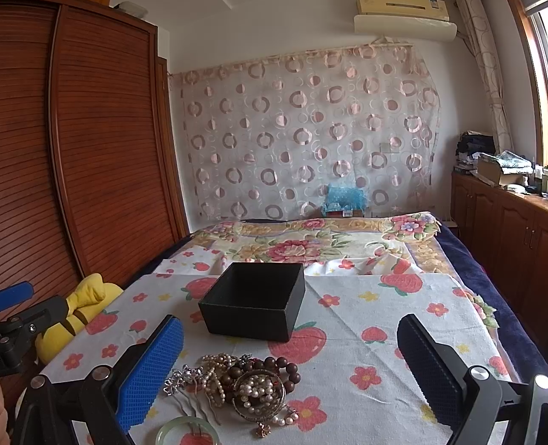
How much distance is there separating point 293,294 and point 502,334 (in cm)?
68.4

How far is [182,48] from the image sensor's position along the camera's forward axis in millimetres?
2067

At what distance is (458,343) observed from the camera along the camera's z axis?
25.1 cm

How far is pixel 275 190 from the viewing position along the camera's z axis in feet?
7.522

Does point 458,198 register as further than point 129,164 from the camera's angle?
Yes

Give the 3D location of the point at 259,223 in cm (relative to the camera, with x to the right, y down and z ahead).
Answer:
(-9.5, 0.4, 167.9)

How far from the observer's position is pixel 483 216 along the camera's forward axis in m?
1.395

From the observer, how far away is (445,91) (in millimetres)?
1684

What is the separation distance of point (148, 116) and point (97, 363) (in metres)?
1.328

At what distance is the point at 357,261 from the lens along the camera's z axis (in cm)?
107.3

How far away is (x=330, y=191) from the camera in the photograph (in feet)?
7.221

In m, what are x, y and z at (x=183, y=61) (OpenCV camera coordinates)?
(-0.903, -1.587, 2.108)

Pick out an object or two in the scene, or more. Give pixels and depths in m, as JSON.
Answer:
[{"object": "circle-patterned curtain", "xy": [310, 137], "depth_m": 2.096}, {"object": "white strawberry-and-flower printed cloth", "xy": [378, 426], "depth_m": 0.180}]

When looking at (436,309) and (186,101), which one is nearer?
(436,309)

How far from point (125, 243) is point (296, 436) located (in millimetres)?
1171

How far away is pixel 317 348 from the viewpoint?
1.002ft

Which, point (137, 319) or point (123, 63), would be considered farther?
point (123, 63)

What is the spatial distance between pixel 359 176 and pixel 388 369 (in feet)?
6.701
